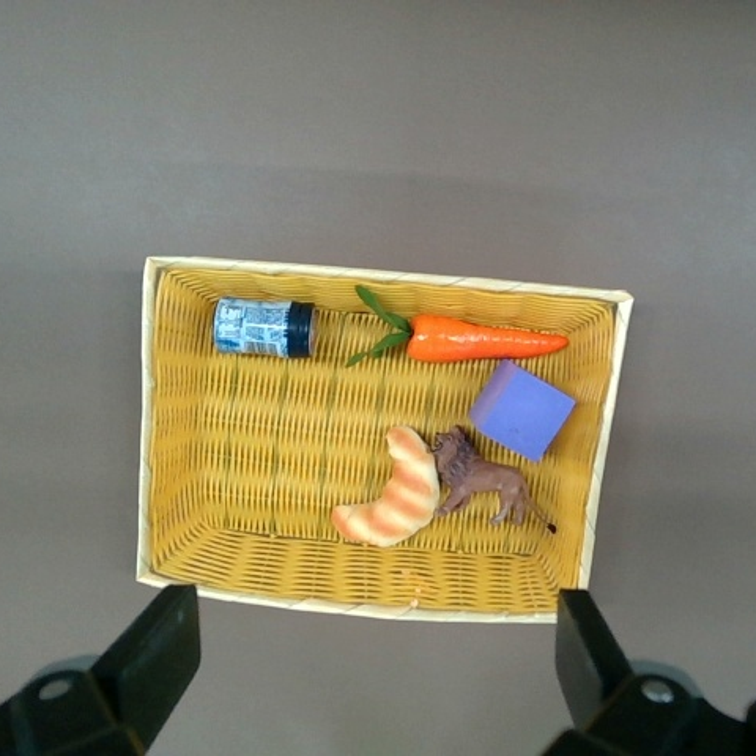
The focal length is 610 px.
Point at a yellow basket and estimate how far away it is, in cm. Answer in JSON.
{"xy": [155, 471], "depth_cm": 51.4}
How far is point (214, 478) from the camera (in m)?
0.569
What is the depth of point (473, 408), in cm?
54.8
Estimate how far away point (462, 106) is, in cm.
52.4
